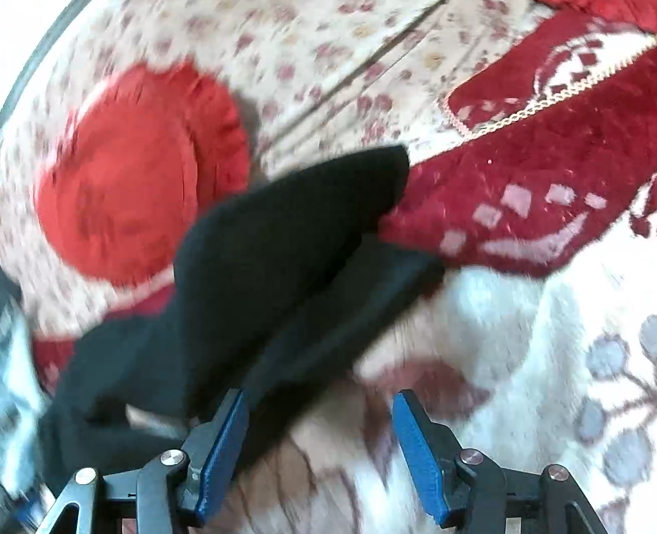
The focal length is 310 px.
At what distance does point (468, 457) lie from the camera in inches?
2.64

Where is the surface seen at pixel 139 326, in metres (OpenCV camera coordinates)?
(-0.201, 0.056, 0.282)

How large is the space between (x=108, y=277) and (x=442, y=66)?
24.36 inches

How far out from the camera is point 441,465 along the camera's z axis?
6.6 centimetres

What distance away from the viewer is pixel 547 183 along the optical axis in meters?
0.17

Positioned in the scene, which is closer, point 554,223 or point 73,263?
point 554,223

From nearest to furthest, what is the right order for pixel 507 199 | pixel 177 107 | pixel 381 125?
pixel 507 199 < pixel 177 107 < pixel 381 125

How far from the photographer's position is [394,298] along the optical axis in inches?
6.59

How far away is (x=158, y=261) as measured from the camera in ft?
1.41

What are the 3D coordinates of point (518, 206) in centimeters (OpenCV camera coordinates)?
(12.7, -4.6, 17.9)

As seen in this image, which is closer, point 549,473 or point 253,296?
point 549,473

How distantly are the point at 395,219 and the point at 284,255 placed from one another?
0.291 ft

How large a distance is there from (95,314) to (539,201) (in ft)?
2.49

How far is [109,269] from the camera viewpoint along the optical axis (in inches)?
16.76

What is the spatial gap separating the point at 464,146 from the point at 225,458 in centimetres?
26.9

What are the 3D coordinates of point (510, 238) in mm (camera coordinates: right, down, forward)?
(112, -21, 168)

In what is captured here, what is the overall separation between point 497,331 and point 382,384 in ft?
0.22

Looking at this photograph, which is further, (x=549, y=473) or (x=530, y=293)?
(x=530, y=293)

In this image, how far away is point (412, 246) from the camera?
0.647ft

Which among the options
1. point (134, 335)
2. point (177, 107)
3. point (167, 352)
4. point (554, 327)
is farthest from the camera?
point (177, 107)

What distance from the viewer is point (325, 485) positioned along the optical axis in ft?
0.43

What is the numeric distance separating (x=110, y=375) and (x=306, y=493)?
9.35 inches

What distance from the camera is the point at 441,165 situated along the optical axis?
0.23m
